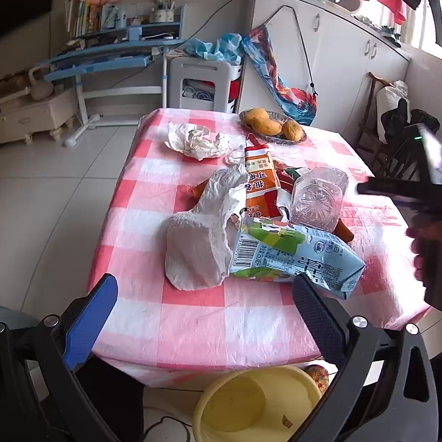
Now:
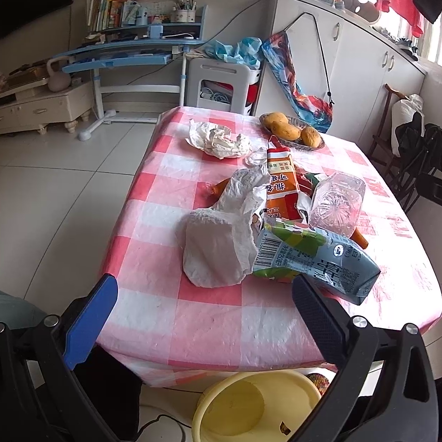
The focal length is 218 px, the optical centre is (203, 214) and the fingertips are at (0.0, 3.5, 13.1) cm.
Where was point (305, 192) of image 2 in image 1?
[285, 188]
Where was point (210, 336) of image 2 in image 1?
[196, 338]
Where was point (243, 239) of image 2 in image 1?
[218, 242]
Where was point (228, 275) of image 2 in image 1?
[209, 277]
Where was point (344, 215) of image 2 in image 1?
[325, 210]
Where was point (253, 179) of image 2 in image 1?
[232, 179]
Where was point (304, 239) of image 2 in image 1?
[282, 238]
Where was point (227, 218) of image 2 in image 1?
[206, 220]
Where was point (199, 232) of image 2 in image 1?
[178, 237]
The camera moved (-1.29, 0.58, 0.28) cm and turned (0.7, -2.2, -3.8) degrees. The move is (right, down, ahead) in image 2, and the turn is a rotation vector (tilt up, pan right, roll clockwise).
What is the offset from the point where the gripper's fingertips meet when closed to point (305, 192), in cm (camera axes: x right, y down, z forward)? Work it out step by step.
Same point in image 1: (285, 188)
Lens distortion: small
With the camera's turn undone = (285, 188) rotated by (-0.7, 2.2, 3.8) degrees = (296, 196)
Disparity in x = 296 - 305 = -9 px, too small to triangulate
Estimated depth: about 25.5 cm
Right of the camera: about 13.0 cm
Down from the camera: about -2.9 cm
From the fingertips = (right, down, depth) - fingertips = (13.0, -2.9, 25.5) - (0.0, 3.5, 13.1) = (13.0, -6.4, 12.4) cm
Between the fingers? no
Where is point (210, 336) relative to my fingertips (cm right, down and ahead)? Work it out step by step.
Same point in image 1: (196, 338)
Lens distortion: too large to triangulate
Estimated depth: about 15.6 cm
Right of the camera: about 0.6 cm
Down from the camera: about 9.9 cm
From the fingertips = (right, down, depth) - fingertips = (0.6, 9.9, 15.6) - (0.0, 3.5, 13.1) = (0.6, 6.4, 2.5) cm
Between the fingers? no
